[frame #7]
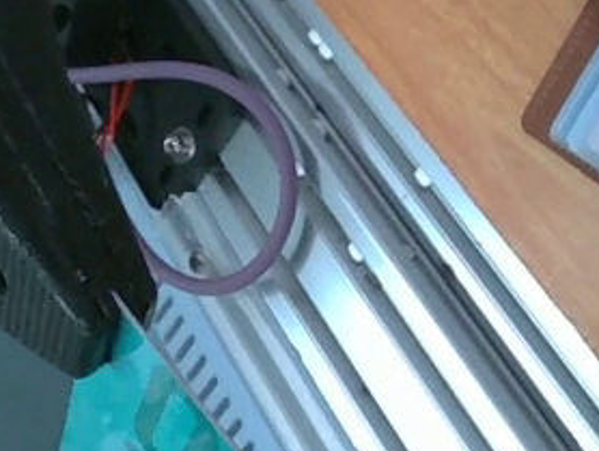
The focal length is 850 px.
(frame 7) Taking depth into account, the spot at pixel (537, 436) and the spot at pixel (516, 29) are 12.9 cm apart.
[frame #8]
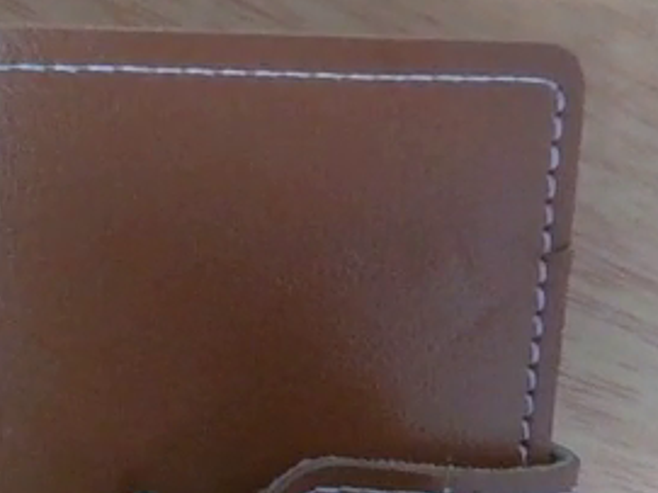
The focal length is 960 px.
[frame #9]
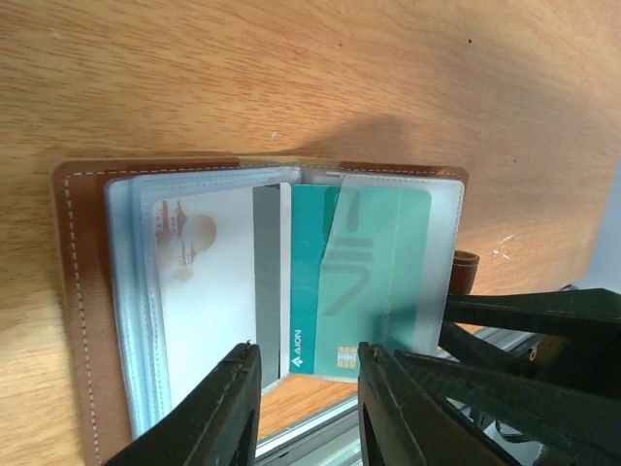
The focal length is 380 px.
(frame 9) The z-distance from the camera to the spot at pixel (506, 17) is 23.8 cm.
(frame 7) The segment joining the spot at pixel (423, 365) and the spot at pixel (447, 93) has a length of 9.3 cm.
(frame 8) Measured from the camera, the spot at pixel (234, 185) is 9.0 cm away.
